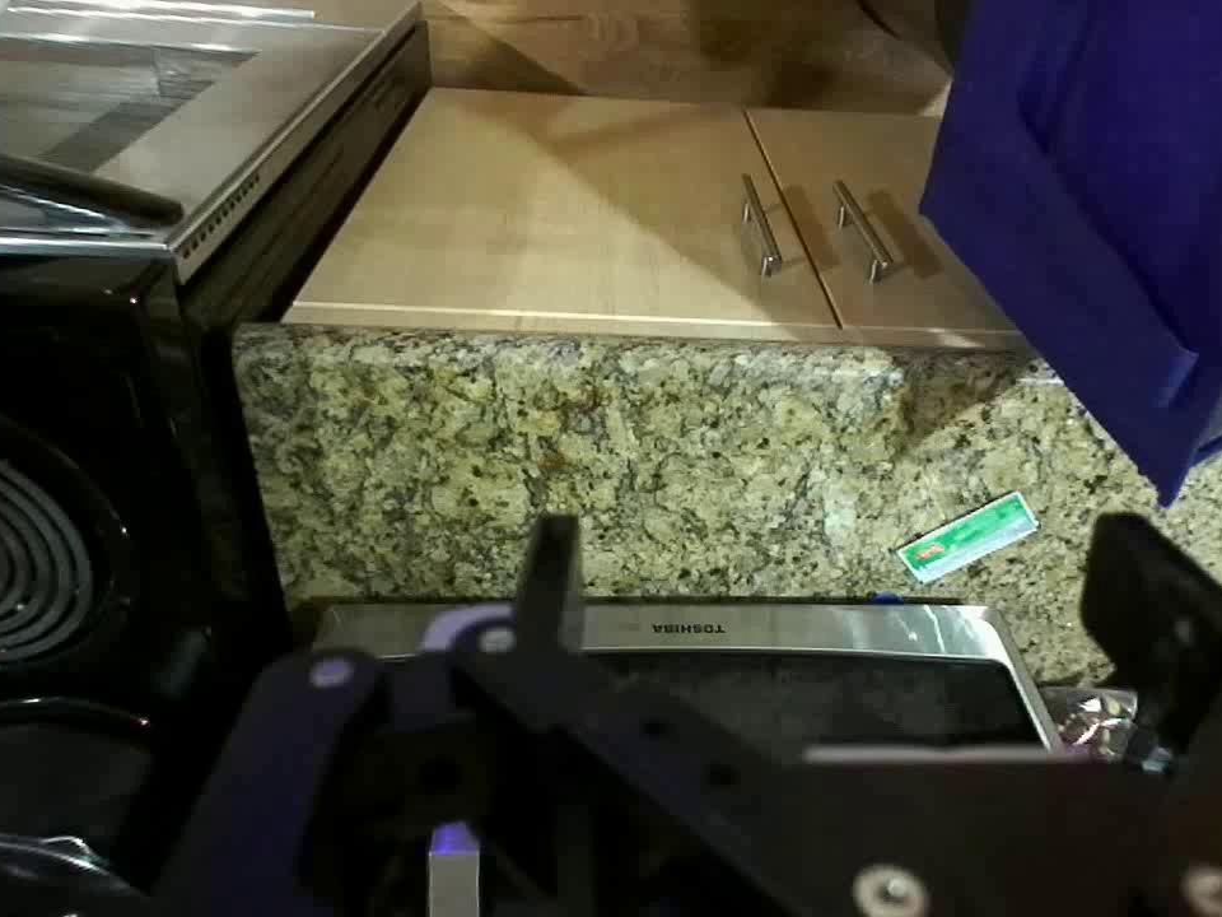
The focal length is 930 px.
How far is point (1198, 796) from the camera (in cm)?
8.0
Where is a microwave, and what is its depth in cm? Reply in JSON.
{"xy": [788, 694], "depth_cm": 61.1}
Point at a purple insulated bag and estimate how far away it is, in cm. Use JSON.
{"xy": [1116, 204], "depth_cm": 49.4}
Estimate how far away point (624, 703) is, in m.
0.10
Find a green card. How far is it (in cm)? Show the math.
Location: (968, 536)
Edges: (908, 569), (1030, 509)
Apparent span = √((1030 − 908)² + (569 − 509)²) = 136 px
Physical span ≈ 9.6 cm
Depth = focal length × physical span / apparent span = 930 × 9.6 / 136 = 65.6 cm
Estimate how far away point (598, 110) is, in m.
1.18
